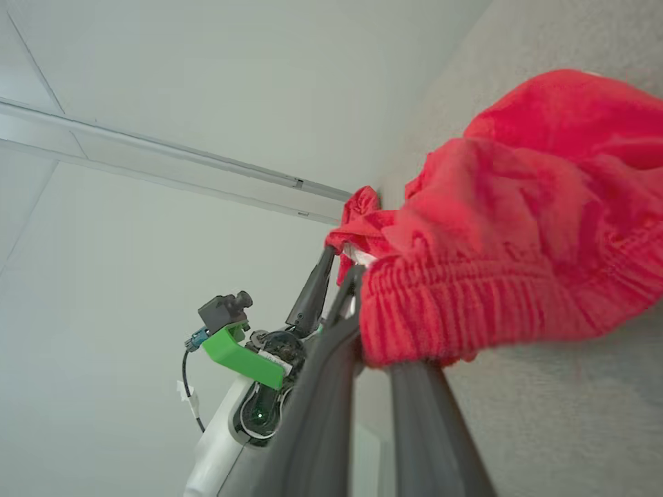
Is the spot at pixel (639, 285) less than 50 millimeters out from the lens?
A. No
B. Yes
A.
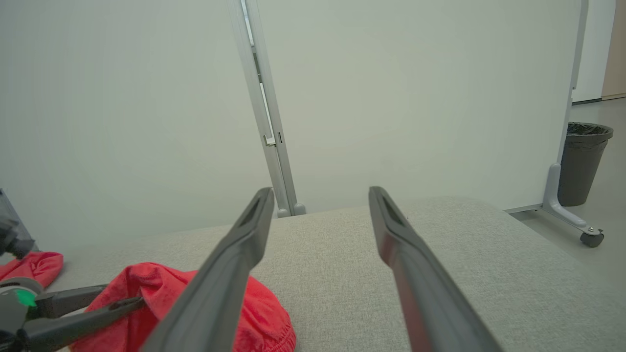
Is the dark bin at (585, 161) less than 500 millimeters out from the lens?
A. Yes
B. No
B.
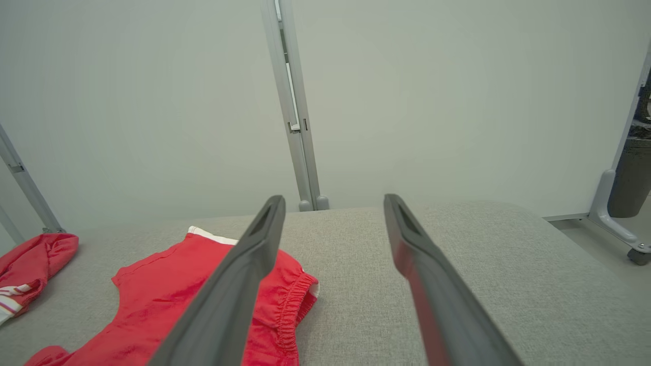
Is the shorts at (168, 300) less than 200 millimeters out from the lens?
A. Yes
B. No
B.
